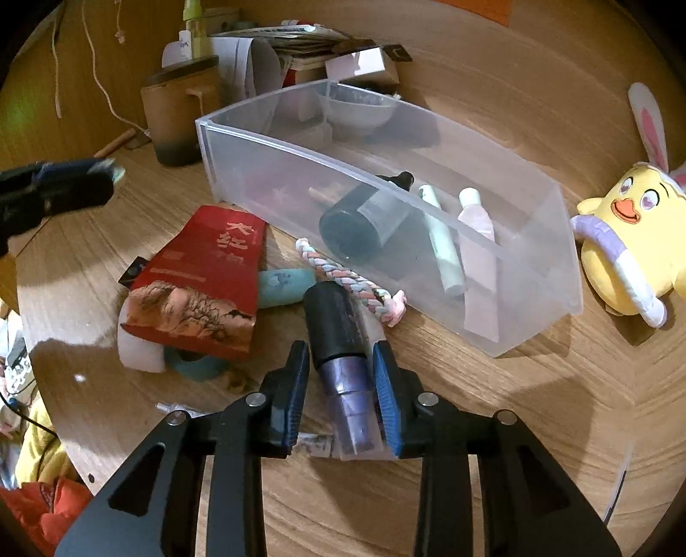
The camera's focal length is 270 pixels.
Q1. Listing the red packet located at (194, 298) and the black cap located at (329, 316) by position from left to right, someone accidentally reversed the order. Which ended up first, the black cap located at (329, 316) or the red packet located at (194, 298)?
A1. the black cap

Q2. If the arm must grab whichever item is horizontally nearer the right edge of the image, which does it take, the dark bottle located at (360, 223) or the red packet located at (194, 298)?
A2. the dark bottle

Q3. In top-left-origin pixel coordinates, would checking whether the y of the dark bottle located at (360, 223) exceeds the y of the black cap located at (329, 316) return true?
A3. no

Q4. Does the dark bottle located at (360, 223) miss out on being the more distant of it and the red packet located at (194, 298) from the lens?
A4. no

